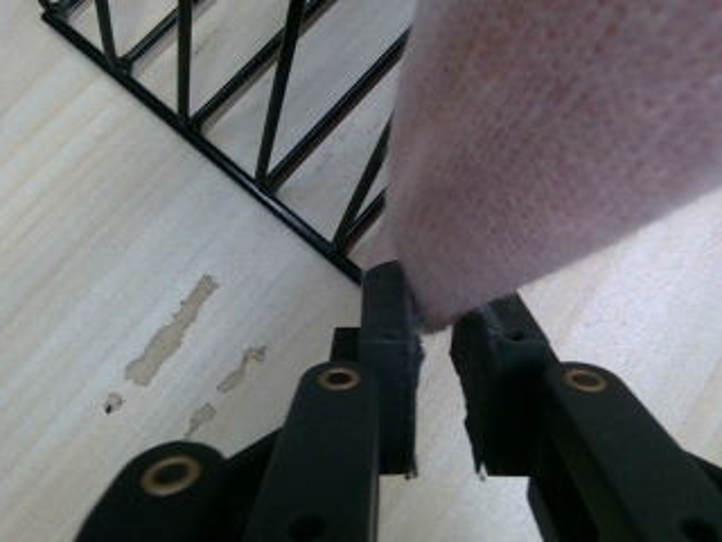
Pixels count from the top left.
Query: please estimate depth for the spot at pixel 62,504
Result: 0.148 meters
Query: please estimate depth for the spot at pixel 513,165
Result: 0.064 meters
Query: please estimate depth for the spot at pixel 120,328
Result: 0.156 meters
Query: please estimate depth for the table seen at 46,260
Result: 0.160 meters
Query: please estimate depth for the spot at pixel 134,296
Result: 0.158 meters
Query: please estimate depth for the rack seen at 249,125
Result: 0.167 meters
Query: Which has the lower depth value, the spot at pixel 346,364 or the spot at pixel 269,283?
Result: the spot at pixel 346,364
